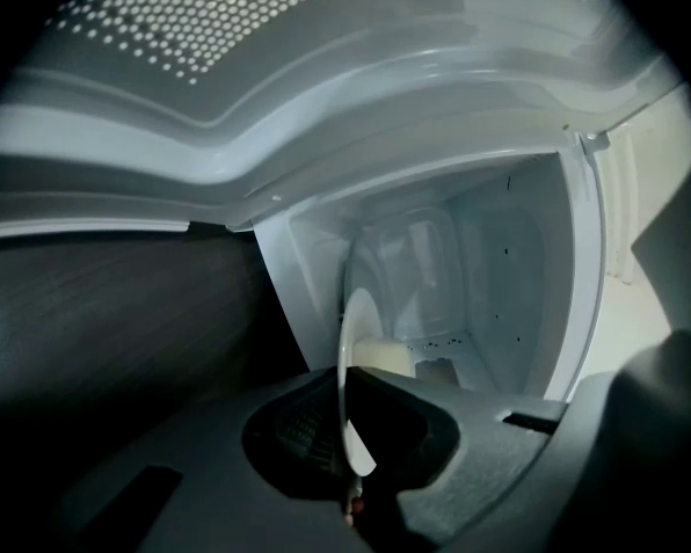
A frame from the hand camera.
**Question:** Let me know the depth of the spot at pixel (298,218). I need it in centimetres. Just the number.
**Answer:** 11.1

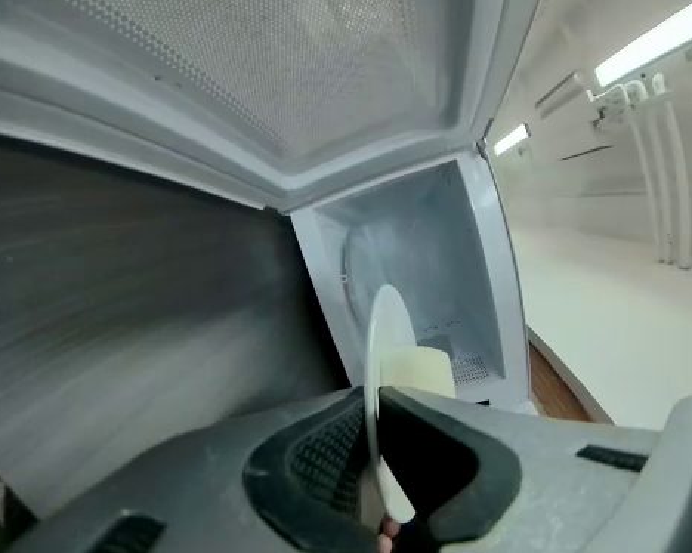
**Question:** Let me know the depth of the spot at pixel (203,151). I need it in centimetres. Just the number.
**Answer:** 12.5

